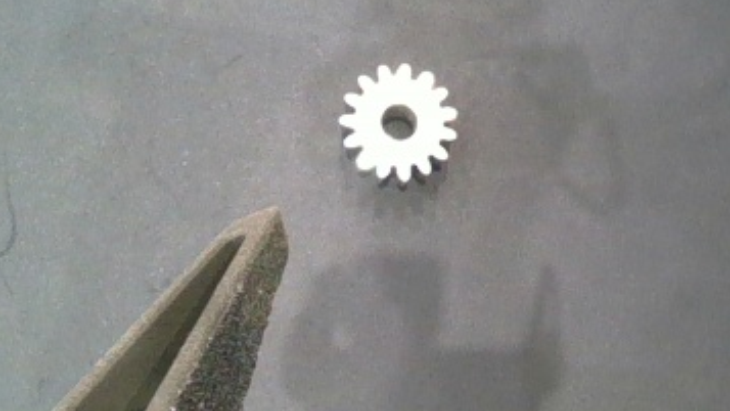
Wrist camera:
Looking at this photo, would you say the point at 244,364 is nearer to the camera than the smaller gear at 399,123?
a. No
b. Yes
b.

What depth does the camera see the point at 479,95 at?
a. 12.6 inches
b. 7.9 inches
a.

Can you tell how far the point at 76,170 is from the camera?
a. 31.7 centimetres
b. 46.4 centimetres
a.

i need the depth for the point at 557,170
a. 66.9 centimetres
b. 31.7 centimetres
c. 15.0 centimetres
b.

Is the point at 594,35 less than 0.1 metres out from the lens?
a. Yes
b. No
b.

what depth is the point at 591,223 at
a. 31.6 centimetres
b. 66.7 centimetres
a.

